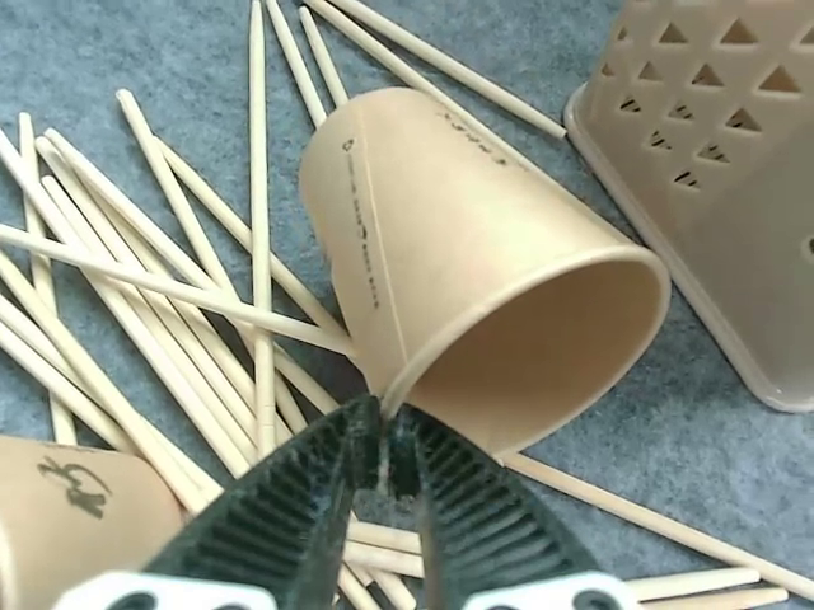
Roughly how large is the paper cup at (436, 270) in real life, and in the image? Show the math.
Physical span ≈ 10.0 cm
Endpoints: (301, 171), (602, 392)
Span in the image = √((602 − 301)² + (392 − 171)²) = 373 px
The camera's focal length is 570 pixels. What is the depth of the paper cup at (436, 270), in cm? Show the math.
Distance = focal length × physical span ÷ span in the image = 570 × 10.0 ÷ 373 = 15.3 cm
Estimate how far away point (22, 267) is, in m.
0.20
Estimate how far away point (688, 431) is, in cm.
19.4
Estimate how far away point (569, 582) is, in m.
0.07
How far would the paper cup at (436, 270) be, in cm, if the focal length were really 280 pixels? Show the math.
Distance = focal length × physical span ÷ span in the image = 280 × 10.0 ÷ 373 = 7.5 cm
